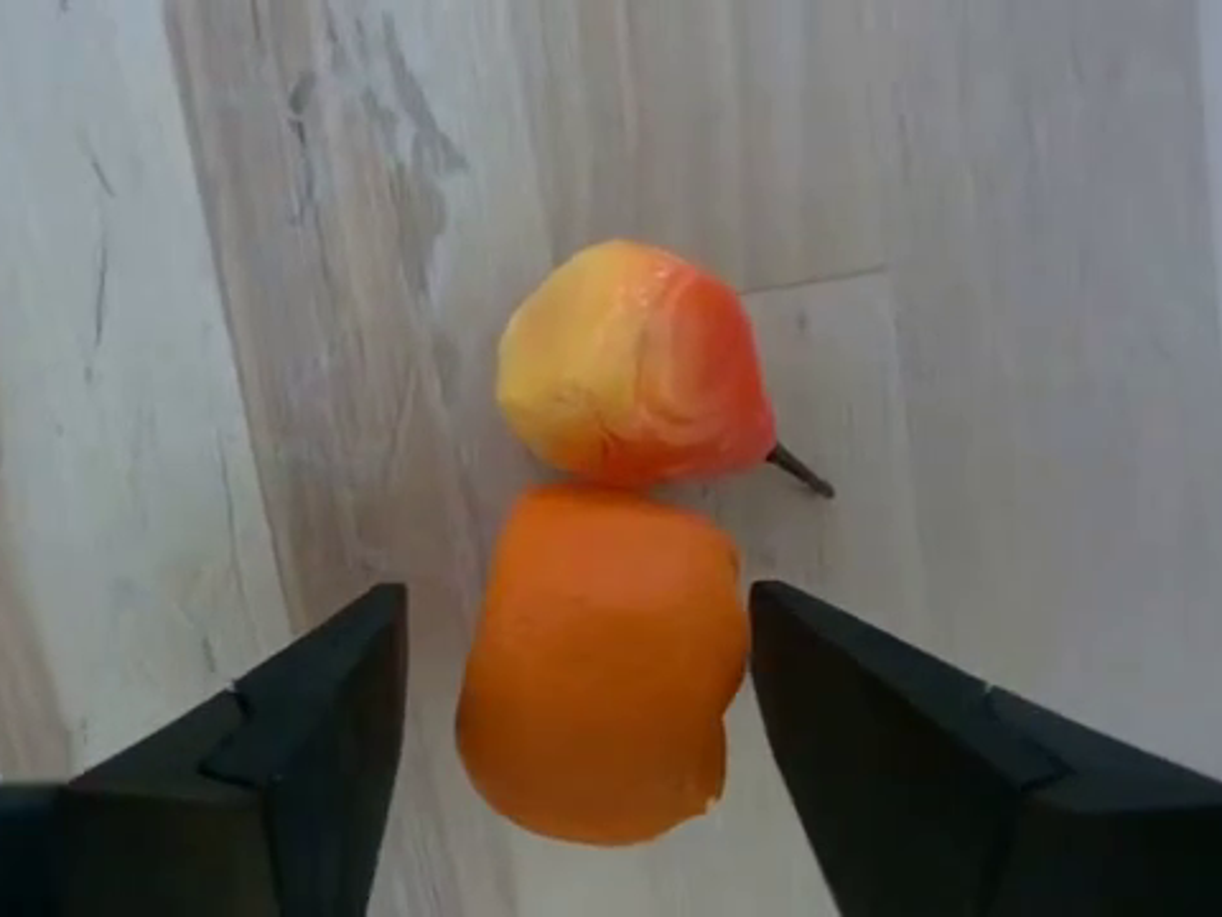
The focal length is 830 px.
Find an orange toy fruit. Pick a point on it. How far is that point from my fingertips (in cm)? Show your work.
Where the fingertips would meet: pixel (574, 611), depth ≈ 11.0 cm
Orange toy fruit: pixel (612, 640), depth ≈ 9.2 cm
Ahead = object depth − fingertip depth = 9.2 − 11.0 = -1.8 cm
Right of the fingertips ≈ 0.3 cm
Down from the fingertips ≈ 0.0 cm
Straight-line distance = √(ahead² + right² + down²) = √((-1.8)² + 0.3² + 0.0²) = 1.8 cm
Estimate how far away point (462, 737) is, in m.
0.099
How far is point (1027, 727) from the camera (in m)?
0.067
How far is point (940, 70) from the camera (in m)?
0.121
